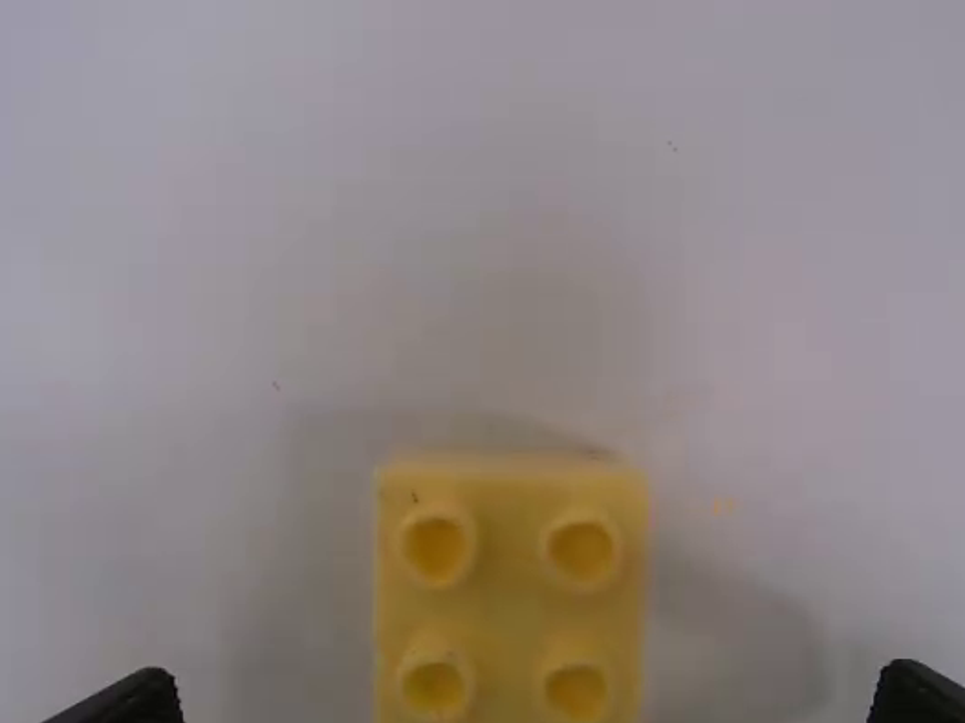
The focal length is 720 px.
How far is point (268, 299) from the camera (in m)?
0.101
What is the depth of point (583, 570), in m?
0.083
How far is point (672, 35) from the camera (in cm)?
9.6
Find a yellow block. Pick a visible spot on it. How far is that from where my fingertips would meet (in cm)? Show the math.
Where the fingertips would meet: pixel (528, 705), depth ≈ 9.5 cm
Yellow block: pixel (511, 557), depth ≈ 8.3 cm
Ahead = object depth - fingertip depth = 8.3 - 9.5 = -1.2 cm
Right of the fingertips ≈ -0.2 cm
Down from the fingertips ≈ -2.2 cm
Distance = √(ahead² + right² + down²) = √((-1.2)² + (-0.2)² + (-2.2)²) = 2.5 cm
